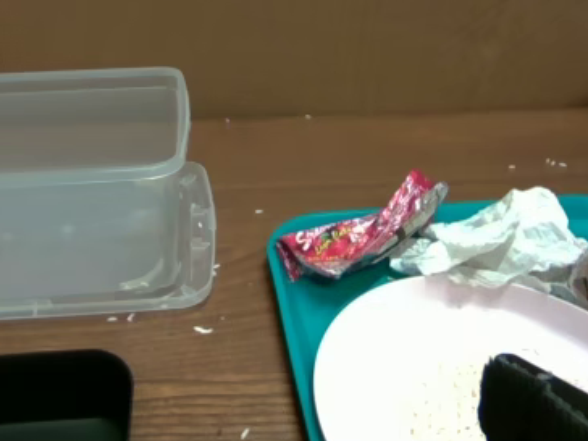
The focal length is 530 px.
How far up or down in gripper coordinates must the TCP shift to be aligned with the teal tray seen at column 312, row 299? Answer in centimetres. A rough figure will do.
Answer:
down by 15
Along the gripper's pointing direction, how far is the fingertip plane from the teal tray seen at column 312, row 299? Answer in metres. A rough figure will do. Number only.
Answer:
0.21
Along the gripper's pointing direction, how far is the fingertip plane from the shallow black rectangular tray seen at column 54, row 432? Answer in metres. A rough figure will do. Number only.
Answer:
0.11
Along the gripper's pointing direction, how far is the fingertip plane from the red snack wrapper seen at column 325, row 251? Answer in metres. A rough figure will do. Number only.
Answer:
0.24
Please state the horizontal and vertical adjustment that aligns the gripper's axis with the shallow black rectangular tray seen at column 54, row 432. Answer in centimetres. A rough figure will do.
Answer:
left by 9, down by 16
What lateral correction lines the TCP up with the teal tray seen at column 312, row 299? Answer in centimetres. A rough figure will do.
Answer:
right by 5
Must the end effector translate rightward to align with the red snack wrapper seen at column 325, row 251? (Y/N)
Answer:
Y
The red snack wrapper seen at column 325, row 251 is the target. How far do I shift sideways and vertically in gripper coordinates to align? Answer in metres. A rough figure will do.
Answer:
right by 0.06, down by 0.13
